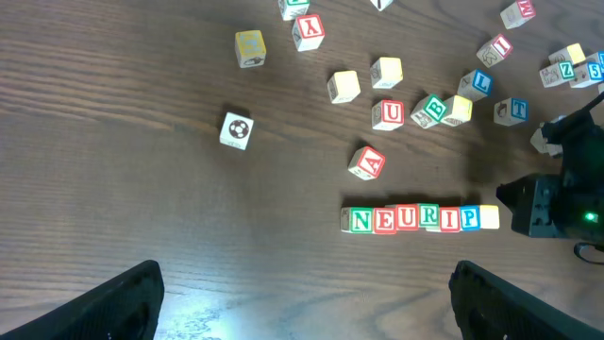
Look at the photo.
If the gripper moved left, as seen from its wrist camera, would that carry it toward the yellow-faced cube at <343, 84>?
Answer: no
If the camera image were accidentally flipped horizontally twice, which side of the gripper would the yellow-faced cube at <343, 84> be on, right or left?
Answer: right
